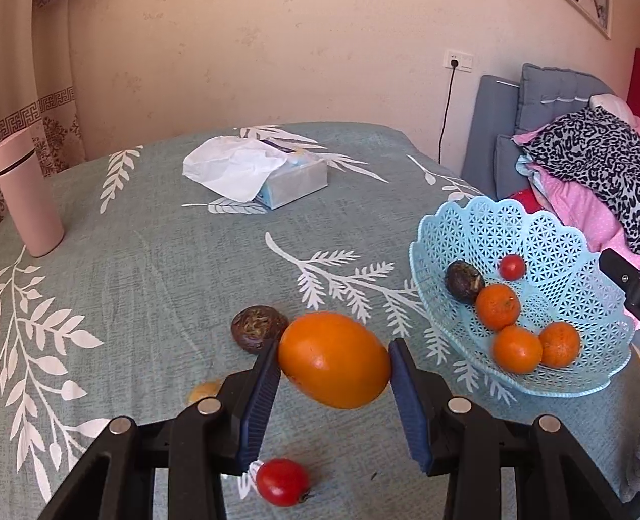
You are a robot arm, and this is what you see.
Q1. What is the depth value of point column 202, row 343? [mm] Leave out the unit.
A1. 220

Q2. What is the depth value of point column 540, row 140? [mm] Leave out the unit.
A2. 1102

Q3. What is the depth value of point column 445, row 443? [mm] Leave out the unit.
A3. 63

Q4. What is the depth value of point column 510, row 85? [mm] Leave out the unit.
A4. 1134

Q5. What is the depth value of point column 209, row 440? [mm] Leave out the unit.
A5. 64

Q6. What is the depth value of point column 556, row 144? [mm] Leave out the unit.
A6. 1054

